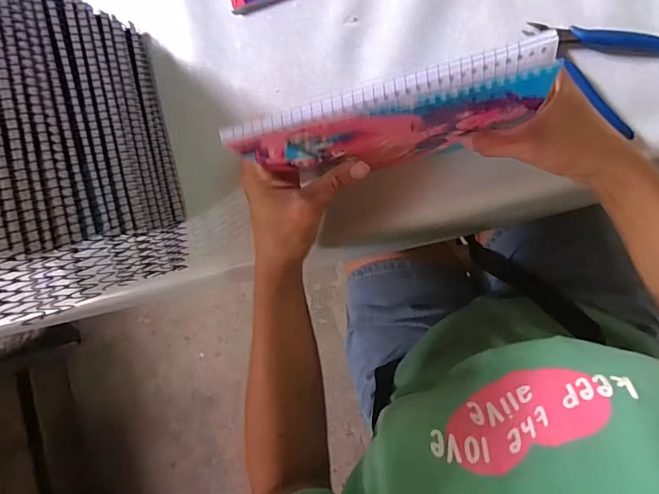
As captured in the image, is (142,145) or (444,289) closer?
(142,145)

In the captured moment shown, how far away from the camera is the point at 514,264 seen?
0.51 metres

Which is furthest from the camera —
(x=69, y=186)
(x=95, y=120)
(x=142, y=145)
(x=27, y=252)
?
(x=142, y=145)

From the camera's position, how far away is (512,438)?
10.06 inches

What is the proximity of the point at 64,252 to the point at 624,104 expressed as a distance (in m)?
0.43

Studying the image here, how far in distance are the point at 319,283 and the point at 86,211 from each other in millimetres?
921

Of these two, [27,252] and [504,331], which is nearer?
[27,252]

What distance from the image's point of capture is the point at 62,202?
321mm

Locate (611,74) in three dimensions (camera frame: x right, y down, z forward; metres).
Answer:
(0.233, -0.142, 0.332)

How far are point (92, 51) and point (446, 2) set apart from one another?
298mm

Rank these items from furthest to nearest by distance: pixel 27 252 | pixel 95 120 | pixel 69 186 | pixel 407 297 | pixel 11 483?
pixel 11 483 → pixel 407 297 → pixel 95 120 → pixel 69 186 → pixel 27 252

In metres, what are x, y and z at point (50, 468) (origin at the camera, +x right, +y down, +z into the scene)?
(-0.759, 0.608, 1.361)

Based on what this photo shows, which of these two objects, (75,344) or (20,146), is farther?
(75,344)

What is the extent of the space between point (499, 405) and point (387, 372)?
23.3cm

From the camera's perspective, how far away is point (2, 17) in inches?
11.86

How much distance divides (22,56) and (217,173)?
0.17 metres

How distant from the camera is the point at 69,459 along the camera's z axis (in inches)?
54.45

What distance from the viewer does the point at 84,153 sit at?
347mm

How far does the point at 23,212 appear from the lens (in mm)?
288

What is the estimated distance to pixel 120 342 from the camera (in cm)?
136.5

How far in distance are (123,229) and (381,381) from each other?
31.0cm

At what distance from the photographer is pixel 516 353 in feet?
1.02

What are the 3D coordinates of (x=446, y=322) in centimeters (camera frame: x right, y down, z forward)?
(13.6, 8.5, 49.2)
